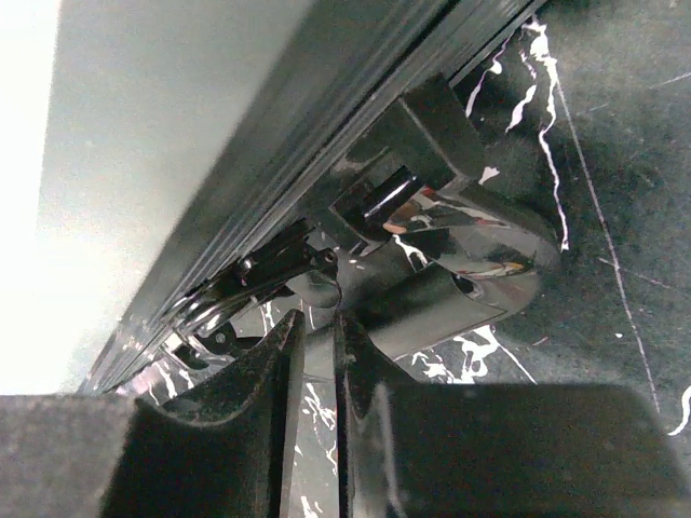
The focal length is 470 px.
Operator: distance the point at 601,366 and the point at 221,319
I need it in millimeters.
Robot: 108
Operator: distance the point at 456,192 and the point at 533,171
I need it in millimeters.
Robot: 46
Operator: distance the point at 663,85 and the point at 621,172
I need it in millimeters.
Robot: 20
